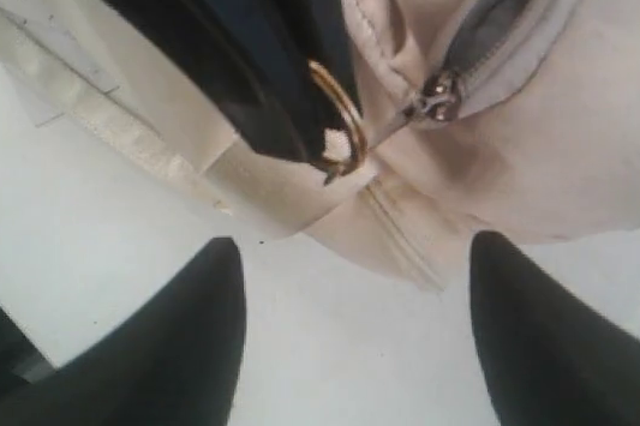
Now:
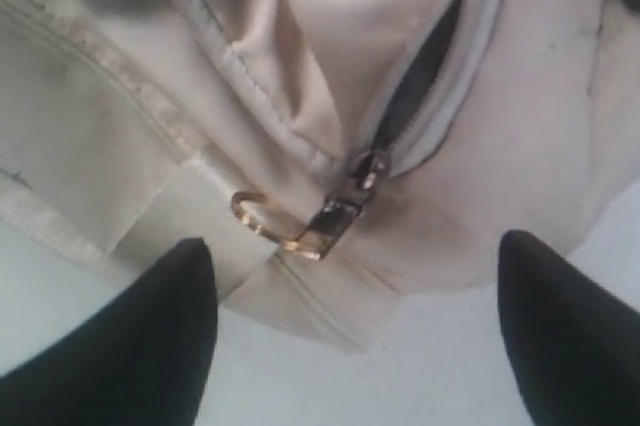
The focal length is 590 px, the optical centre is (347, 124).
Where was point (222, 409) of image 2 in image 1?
[273, 339]
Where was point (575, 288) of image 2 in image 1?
on the gripper
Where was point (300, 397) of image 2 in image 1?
[347, 338]
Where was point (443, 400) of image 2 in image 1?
hidden
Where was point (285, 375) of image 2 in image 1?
[334, 315]
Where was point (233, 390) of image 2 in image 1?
[284, 323]
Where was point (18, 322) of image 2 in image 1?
[95, 231]
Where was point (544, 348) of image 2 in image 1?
on the gripper
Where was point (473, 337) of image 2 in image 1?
hidden
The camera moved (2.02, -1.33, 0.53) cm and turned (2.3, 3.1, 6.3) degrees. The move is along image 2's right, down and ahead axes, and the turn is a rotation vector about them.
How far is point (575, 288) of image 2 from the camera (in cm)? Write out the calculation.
Match in image 1: it moves with the camera, so can't triangulate
Depth by eye ≈ 9.3 cm
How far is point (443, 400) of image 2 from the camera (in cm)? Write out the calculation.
Match in image 1: hidden, so can't triangulate
Depth by eye ≈ 32.8 cm
